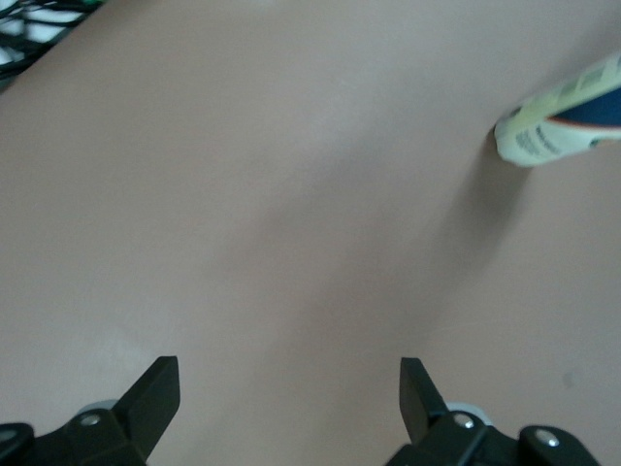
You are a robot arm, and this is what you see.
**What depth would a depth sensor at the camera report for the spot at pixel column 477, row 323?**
~44.8 centimetres.

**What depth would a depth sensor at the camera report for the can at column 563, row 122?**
~37.1 centimetres.

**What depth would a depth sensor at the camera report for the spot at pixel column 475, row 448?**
~9.4 centimetres.

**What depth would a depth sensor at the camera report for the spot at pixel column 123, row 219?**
~37.1 centimetres.

